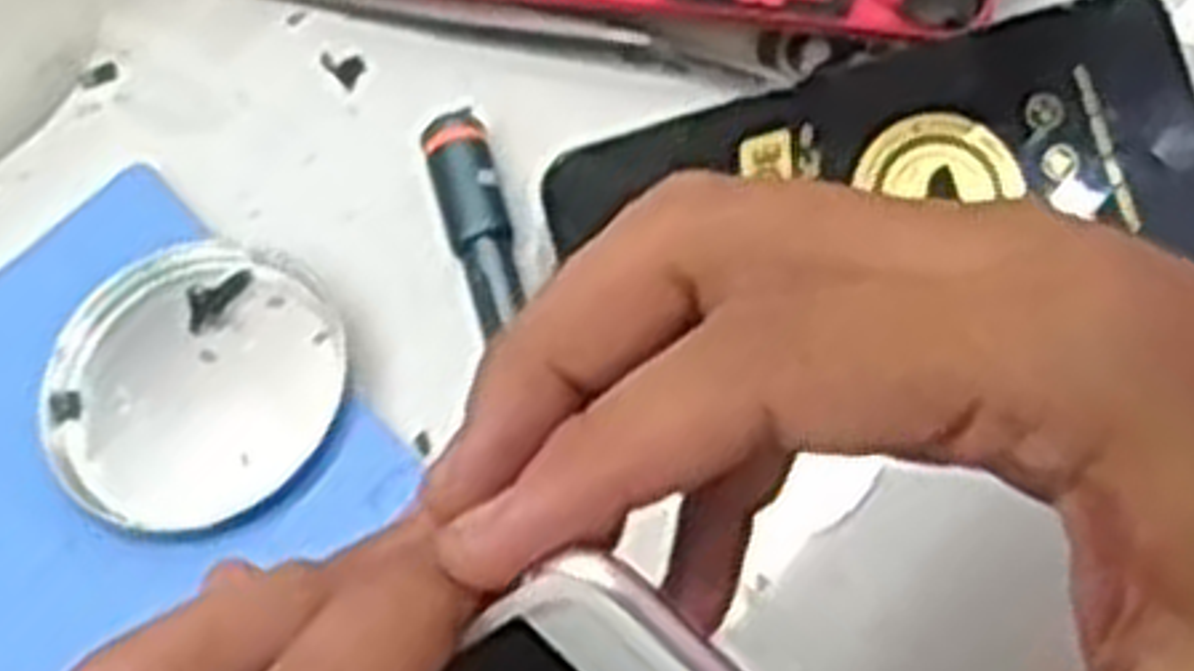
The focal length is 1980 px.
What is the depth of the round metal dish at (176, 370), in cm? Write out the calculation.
Endpoints: (40, 387), (351, 387)
Actual size ≈ 6.7 cm
Apparent size = 351 − 40 = 311 px
Distance = focal length × actual size ÷ apparent size = 1980 × 6.7 ÷ 311 = 42.7 cm
